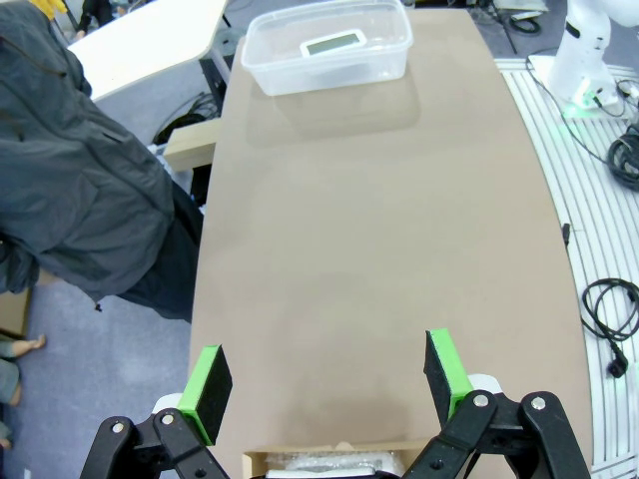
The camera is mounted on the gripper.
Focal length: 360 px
How far does the camera sit from the spot at (590, 446)? Measure in centimetres.
35.5 cm
How far does the camera sit from the spot at (572, 175)? Measure in centimetres.
66.3 cm
How far does the camera sit from the box at (329, 462)? Measure in centimetres.
33.1 cm
How far does the camera sit from the spot at (393, 193)? Measure in centimetres.
57.2 cm
How far does the camera sit from the spot at (67, 353)? Measure in centimetres.
162.0 cm
How far does the camera sit from the spot at (51, 425)? Measure in centimetres.
146.3 cm
How much is the distance from the spot at (531, 63) to the box at (329, 462)? Measure in centimetres.
104.8 cm
